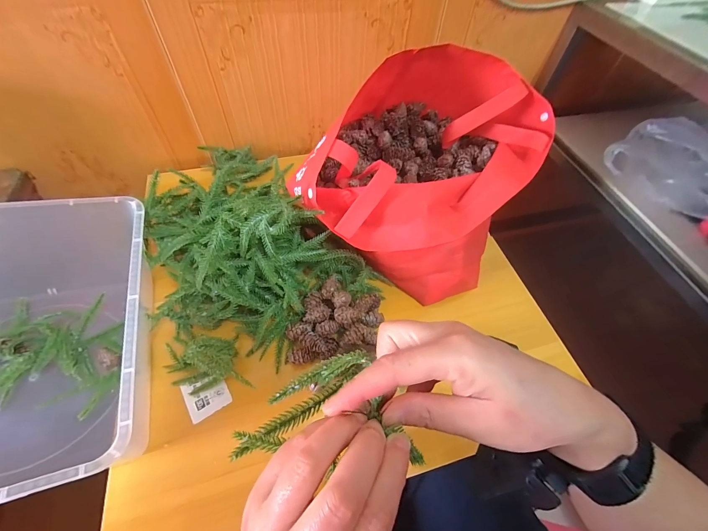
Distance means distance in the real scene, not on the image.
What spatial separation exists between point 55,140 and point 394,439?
735 mm

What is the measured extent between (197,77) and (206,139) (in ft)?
0.374

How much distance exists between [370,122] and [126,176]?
1.647 ft

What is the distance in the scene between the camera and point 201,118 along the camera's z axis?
568 millimetres

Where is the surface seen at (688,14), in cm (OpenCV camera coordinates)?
(55.4, -41.4, 51.3)

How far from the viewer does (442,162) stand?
1.614 ft

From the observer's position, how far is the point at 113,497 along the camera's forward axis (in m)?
0.323

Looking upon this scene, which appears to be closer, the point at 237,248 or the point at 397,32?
the point at 237,248

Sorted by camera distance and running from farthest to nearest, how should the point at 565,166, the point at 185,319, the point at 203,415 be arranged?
the point at 565,166
the point at 185,319
the point at 203,415

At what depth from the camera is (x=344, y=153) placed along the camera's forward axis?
0.372 meters

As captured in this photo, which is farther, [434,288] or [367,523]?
[434,288]

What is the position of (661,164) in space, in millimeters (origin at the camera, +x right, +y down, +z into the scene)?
(540, -177, 543)

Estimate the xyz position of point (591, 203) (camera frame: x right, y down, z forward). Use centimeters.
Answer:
(47.1, -12.2, 61.3)

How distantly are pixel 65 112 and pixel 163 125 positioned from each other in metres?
0.142

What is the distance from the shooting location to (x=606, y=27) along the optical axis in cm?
53.1

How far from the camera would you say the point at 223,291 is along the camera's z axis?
0.394 m

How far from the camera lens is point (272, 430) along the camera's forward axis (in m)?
0.201

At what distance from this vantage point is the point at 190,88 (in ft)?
1.718

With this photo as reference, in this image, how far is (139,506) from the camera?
1.069 ft

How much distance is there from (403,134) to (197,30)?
1.143ft

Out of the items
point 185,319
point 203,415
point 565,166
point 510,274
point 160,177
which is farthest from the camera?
point 565,166

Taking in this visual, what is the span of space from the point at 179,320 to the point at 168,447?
0.148 meters

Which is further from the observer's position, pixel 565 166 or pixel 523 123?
pixel 565 166
